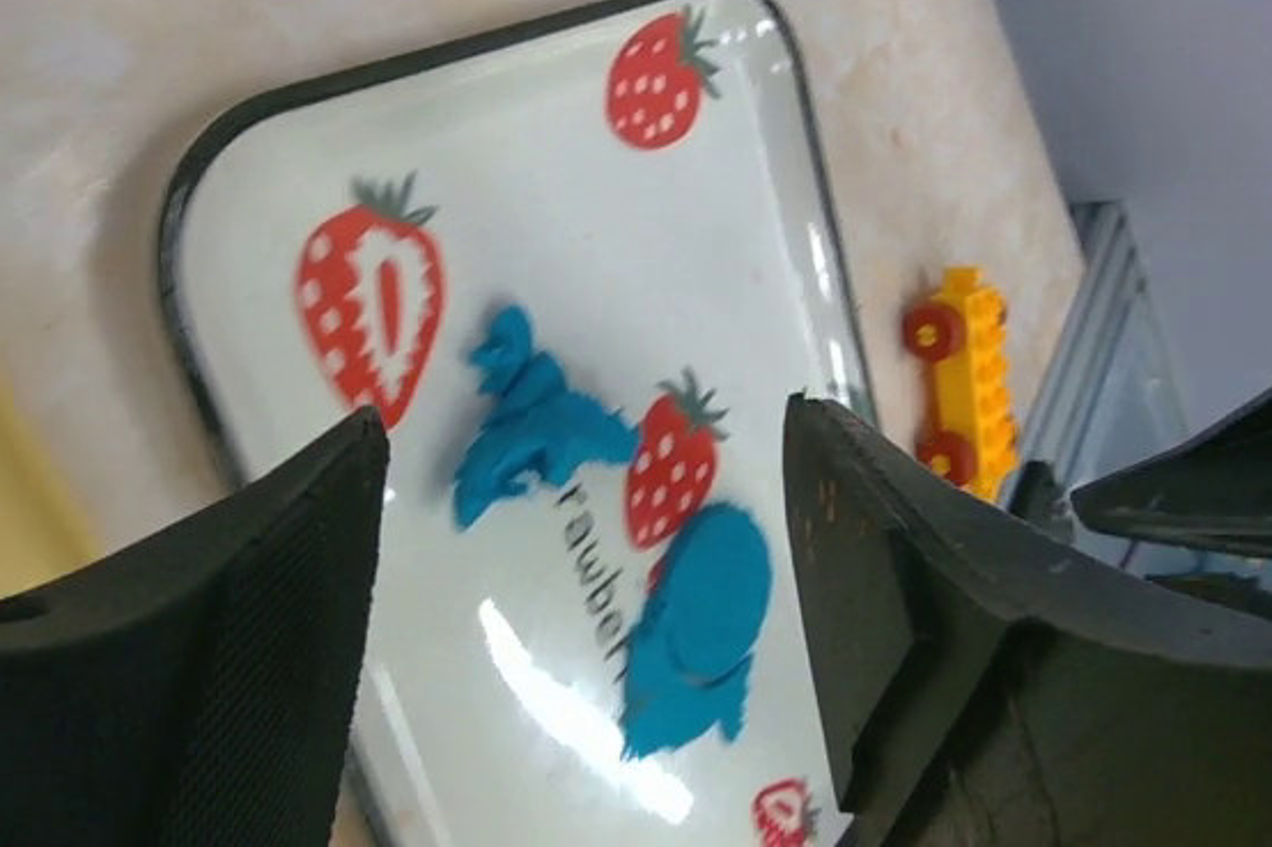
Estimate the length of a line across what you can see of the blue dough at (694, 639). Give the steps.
Real size ~ 8.9 cm
Edges: (671, 749), (725, 502)
Size in pixels = sqrt((725 - 671)**2 + (749 - 502)**2) = 253 px
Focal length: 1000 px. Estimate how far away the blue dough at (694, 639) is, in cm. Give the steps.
Distance = focal length * real size / size in pixels = 1000 * 8.9 / 253 = 35.2 cm
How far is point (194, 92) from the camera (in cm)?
23.4
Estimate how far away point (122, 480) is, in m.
0.22
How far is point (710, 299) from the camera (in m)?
0.37
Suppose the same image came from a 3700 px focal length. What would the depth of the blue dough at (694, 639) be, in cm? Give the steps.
Distance = focal length * real size / size in pixels = 3700 * 8.9 / 253 = 130.2 cm
